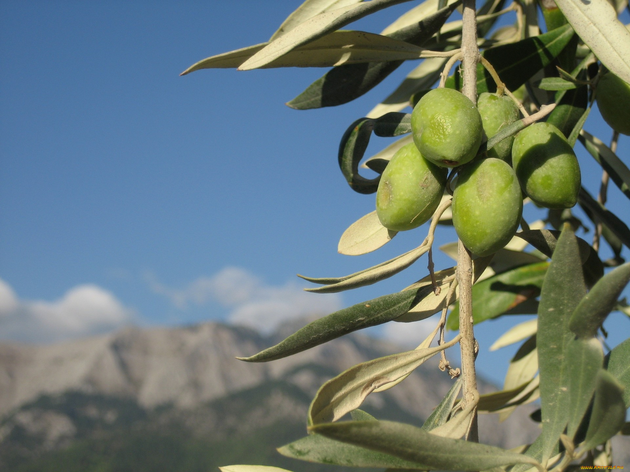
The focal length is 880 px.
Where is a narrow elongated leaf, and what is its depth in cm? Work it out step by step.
Position in the image: (557, 335)
Opposite edges: (544, 461), (567, 223)
Apparent size = √((567 − 544)² + (461 − 223)²) = 239 px
Actual size ≈ 5.4 cm
Depth = focal length × actual size ÷ apparent size = 880 × 5.4 ÷ 239 = 19.9 cm
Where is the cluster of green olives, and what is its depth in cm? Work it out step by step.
Position in the image: (478, 175)
Opposite edges: (384, 173), (578, 165)
Apparent size = √((578 − 384)² + (173 − 165)²) = 194 px
Actual size ≈ 4.8 cm
Depth = focal length × actual size ÷ apparent size = 880 × 4.8 ÷ 194 = 21.8 cm
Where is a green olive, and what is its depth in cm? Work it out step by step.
Position in the image: (487, 205)
Opposite edges: (483, 254), (489, 157)
Apparent size = √((489 − 483)² + (254 − 157)²) = 97 px
Actual size ≈ 2.3 cm
Depth = focal length × actual size ÷ apparent size = 880 × 2.3 ÷ 97 = 20.9 cm
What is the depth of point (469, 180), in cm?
21.1
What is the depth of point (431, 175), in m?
0.218
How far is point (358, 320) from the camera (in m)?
0.228
